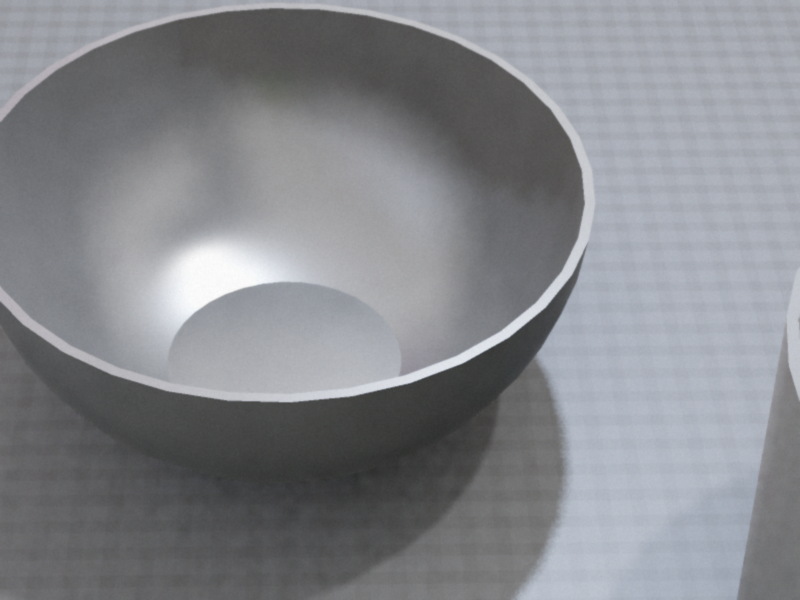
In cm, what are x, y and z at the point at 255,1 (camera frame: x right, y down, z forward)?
(-5.8, -12.1, 78.9)

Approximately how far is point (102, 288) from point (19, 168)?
4.9cm

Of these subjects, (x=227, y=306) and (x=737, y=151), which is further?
(x=737, y=151)

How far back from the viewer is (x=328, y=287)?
25.80 inches

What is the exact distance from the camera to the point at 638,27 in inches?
30.76

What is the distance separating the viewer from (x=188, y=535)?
578 millimetres

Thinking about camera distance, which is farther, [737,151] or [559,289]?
[737,151]

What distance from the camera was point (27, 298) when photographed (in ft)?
1.962

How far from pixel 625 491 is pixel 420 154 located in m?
0.138

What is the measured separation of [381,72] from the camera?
654 mm

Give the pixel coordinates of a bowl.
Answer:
[285, 235]

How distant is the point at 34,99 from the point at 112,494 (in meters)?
0.127

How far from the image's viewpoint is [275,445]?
1.726 feet

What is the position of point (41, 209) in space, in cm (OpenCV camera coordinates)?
(-11.4, -2.9, 62.0)

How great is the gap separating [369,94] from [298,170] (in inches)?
1.42

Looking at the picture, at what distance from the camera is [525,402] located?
2.044 ft

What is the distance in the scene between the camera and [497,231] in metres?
0.635

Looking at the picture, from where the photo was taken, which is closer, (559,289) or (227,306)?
(559,289)
